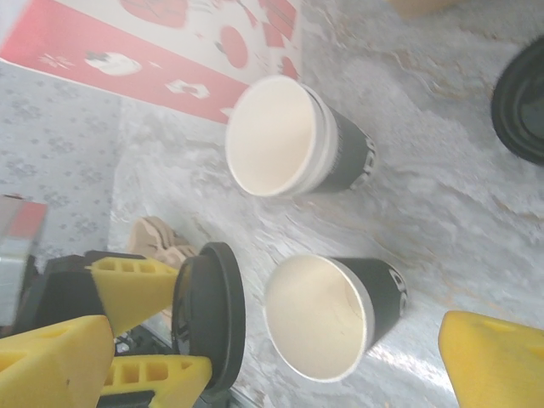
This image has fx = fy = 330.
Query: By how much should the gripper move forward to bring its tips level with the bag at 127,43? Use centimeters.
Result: About 19.8 cm.
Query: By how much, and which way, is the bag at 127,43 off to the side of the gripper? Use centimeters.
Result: 10.7 cm left.
